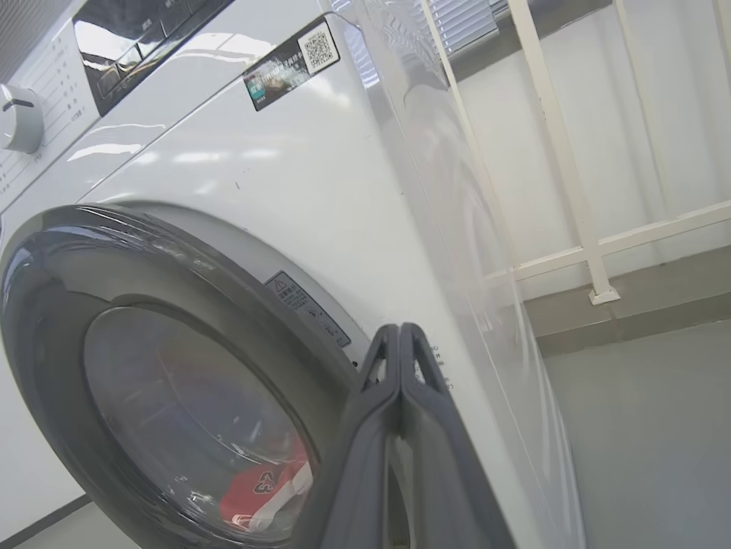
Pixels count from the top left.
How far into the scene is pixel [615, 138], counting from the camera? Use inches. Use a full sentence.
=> The camera's distance to pixel [615, 138] comes out to 32.8 inches.
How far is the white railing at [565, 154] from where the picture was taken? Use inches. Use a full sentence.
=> From the lens, the white railing at [565, 154] is about 33.4 inches away.
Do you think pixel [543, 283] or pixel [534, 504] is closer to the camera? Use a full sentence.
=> Between pixel [543, 283] and pixel [534, 504], the one closer to the camera is pixel [534, 504].
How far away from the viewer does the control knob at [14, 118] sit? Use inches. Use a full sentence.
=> The estimated depth of the control knob at [14, 118] from the camera is 12.2 inches.
